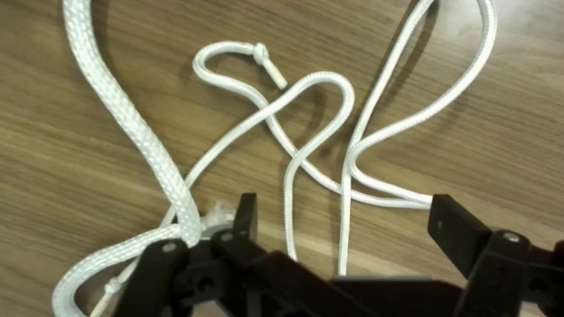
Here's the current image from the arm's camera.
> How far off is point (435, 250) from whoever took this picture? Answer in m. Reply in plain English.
Around 0.258 m.
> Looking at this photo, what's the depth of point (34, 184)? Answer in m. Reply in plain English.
It's 0.226 m away.
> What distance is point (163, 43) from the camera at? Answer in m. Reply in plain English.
Somewhere near 0.203 m.
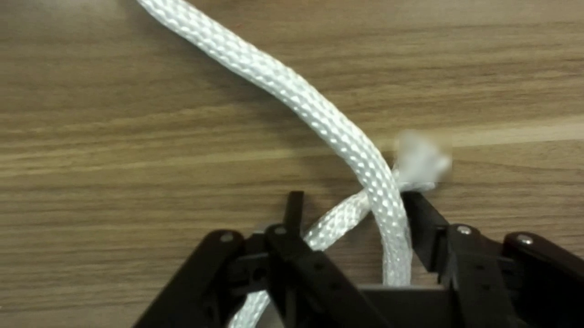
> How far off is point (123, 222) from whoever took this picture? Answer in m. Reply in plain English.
Around 0.170 m.
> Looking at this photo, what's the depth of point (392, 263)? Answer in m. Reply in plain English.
It's 0.162 m away.
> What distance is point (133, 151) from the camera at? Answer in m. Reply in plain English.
Somewhere near 0.161 m.
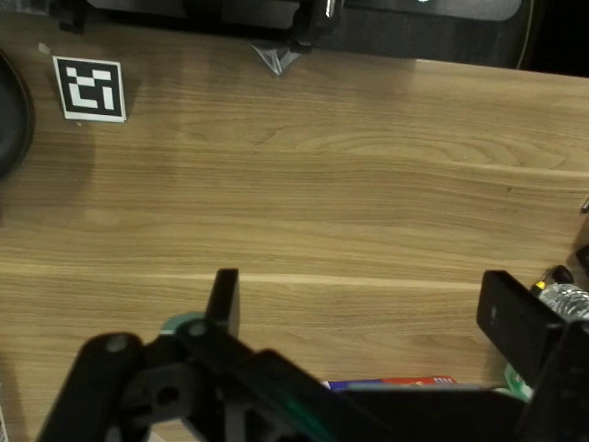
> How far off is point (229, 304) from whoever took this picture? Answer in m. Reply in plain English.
Around 0.129 m.
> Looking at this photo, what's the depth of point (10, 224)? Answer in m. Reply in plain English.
It's 0.524 m away.
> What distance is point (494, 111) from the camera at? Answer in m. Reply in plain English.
Somewhere near 0.571 m.
